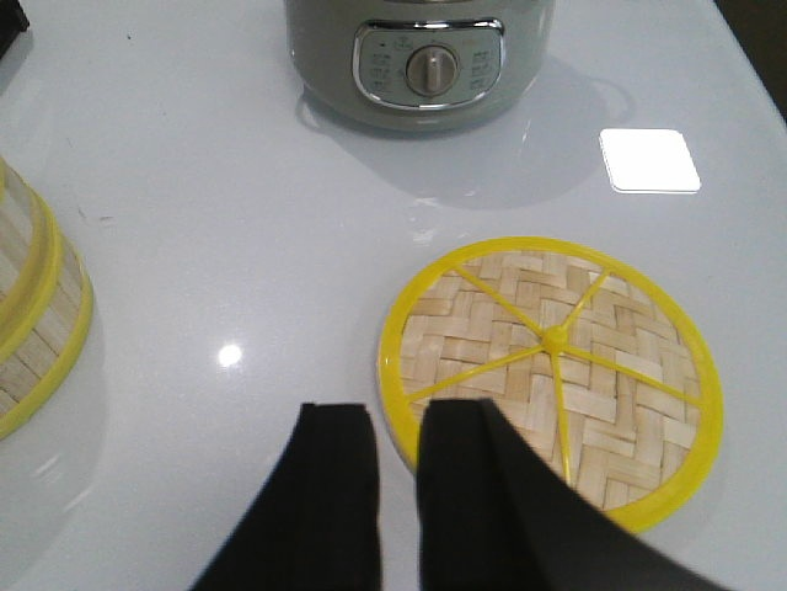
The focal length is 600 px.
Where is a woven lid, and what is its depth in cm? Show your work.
Location: (542, 326)
Endpoints: (386, 322), (721, 422)
Span in the image = √((721 − 386)² + (422 − 322)²) = 350 px
True span ≈ 21.7 cm
Distance = focal length × true span / span in the image = 600 × 21.7 / 350 = 37.2 cm
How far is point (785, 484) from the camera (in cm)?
37.2
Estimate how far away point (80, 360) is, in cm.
41.6
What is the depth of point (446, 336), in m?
0.40
